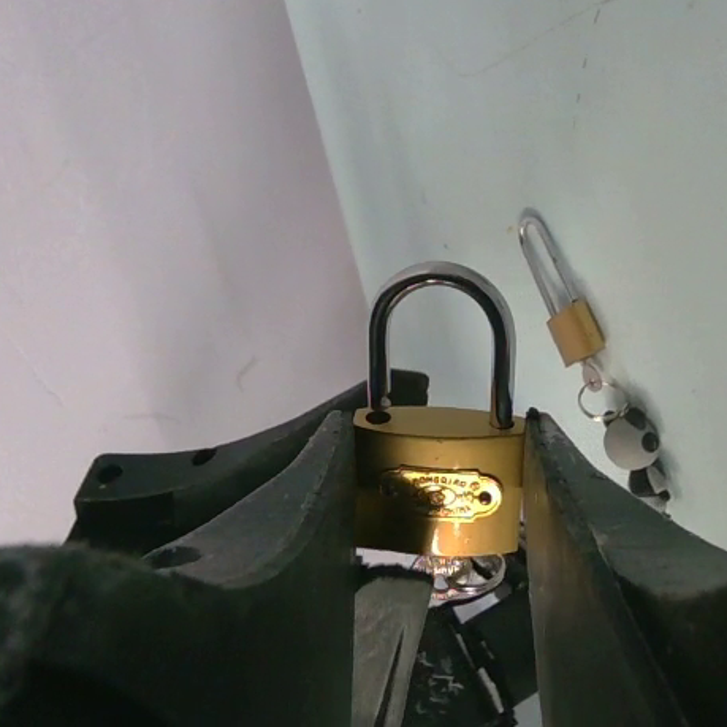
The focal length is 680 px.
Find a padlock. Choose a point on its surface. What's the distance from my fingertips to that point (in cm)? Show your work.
Where the fingertips would meet: pixel (448, 428), depth ≈ 14.9 cm
Padlock: pixel (437, 453), depth ≈ 14.4 cm
Ahead = object depth − fingertip depth = 14.4 − 14.9 = -0.5 cm
Right of the fingertips ≈ -0.2 cm
Down from the fingertips ≈ 0.5 cm
Distance = √(ahead² + right² + down²) = √((-0.5)² + (-0.2)² + 0.5²) = 0.7 cm
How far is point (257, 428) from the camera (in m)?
0.68
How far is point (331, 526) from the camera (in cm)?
9.4
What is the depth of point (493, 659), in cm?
40.2
